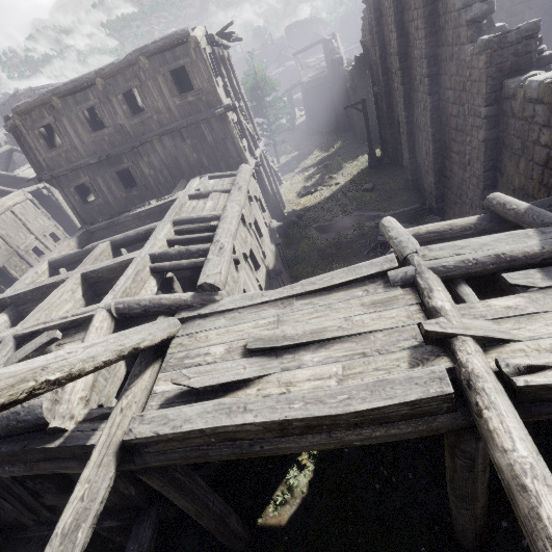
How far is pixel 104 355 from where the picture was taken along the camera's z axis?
4444mm

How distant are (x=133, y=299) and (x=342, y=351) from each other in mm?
4483

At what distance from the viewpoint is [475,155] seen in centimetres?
1131

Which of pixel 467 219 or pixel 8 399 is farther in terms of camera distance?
pixel 467 219

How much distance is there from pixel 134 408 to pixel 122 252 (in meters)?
7.29

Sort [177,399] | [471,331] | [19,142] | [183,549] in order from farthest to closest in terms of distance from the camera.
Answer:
[19,142] → [183,549] → [177,399] → [471,331]

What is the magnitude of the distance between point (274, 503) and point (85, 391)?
18.7ft

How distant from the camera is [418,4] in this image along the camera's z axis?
1313 cm

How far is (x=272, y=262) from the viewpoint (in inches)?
494

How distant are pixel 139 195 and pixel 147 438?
48.2 feet

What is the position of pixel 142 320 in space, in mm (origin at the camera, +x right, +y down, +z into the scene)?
(-2759, 941, 6855)

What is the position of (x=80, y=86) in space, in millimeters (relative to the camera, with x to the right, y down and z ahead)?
(-8336, -8034, 14464)

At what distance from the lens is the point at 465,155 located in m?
13.1

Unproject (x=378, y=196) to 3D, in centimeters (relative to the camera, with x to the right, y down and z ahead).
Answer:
(657, -500, 2149)

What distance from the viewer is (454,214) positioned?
15.6 metres

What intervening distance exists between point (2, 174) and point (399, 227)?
34188 mm

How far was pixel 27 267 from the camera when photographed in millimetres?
24734

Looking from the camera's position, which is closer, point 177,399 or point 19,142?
point 177,399

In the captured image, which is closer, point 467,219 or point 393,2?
point 467,219

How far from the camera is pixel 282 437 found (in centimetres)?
422

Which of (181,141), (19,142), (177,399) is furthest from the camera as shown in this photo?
(19,142)

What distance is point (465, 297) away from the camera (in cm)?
491

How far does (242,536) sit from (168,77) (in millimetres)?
16119
